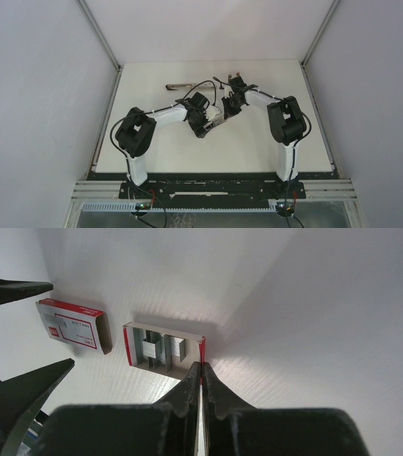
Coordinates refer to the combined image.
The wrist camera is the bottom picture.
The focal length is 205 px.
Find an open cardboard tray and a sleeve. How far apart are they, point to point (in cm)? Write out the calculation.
Open cardboard tray: at (134, 351), depth ≈ 16.5 cm
Sleeve: at (76, 325), depth ≈ 17.6 cm
Offset across the image ≈ 5.8 cm
Depth offset = 17.6 - 16.5 = 1.1 cm
Distance = √(offset across the image² + depth offset²) = √(5.8² + 1.1²) = 5.9 cm
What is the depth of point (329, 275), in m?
0.11
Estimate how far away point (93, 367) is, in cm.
21.5
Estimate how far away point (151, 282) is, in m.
0.15
